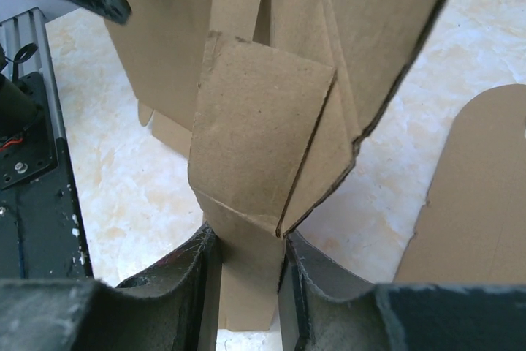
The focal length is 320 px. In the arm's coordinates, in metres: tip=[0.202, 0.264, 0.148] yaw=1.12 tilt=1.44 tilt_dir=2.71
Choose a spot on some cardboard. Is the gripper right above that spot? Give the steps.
Cardboard: pixel (492, 238)
Going straight down, the gripper lands at: (279, 289)
Offset right in the image ≈ 0.174 m
Offset up in the image ≈ 0.031 m
Image right, in the arm's axes = (cos(yaw), sin(yaw)) = (cos(1.12), sin(1.12)) = (0.436, 0.900)
Image up, in the arm's axes = (-sin(yaw), cos(yaw)) = (-0.900, 0.436)
Move = offset right × image right + offset up × image up = 0.174 × (0.436, 0.900) + 0.031 × (-0.900, 0.436) = (0.048, 0.170) m
Target = tip + move = (0.202, 0.264) + (0.048, 0.170) = (0.250, 0.434) m
Length of the move = √(0.048² + 0.170²) = 0.177 m
Lined up (within 0.02 m)? 0.177 ≥ 0.02, so no
